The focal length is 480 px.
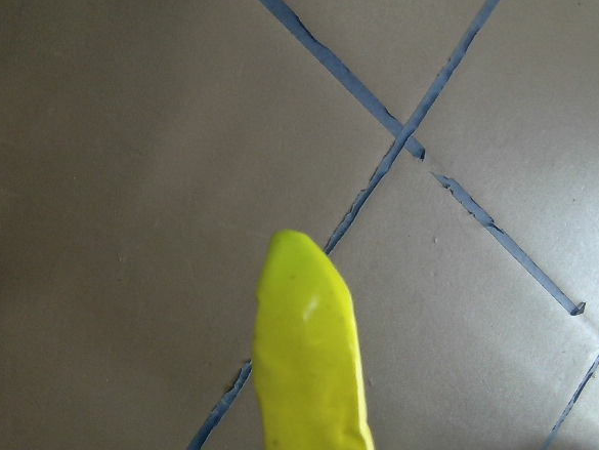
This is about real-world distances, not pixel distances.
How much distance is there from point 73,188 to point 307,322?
178mm

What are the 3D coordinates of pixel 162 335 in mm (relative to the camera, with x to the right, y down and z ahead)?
(-84, 68, 292)

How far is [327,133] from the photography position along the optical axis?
311mm

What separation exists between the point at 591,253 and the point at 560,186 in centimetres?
9.9

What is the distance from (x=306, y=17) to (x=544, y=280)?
1.095 feet

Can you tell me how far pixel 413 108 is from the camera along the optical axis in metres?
0.336

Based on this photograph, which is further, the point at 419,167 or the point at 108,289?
the point at 419,167

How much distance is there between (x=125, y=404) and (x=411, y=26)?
305 mm

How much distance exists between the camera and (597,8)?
0.396m

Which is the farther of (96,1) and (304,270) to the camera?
(96,1)

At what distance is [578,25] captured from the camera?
390 mm

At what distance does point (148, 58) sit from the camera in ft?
0.828

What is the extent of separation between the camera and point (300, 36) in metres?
0.287

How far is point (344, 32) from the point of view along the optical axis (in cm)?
29.9

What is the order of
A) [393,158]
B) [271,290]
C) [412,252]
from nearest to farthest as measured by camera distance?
[271,290] → [393,158] → [412,252]

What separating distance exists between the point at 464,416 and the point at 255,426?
21.9 cm

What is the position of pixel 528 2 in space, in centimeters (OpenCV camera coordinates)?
(17.4, -16.9, 36.1)

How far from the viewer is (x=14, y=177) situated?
0.238 meters

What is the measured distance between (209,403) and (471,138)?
273 mm

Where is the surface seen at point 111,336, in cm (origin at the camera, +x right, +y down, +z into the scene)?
(-11.0, 6.5, 27.8)

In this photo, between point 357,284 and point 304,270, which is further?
point 357,284

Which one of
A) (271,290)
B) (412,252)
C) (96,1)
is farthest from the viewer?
(412,252)

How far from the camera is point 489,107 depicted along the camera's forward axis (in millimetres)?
368
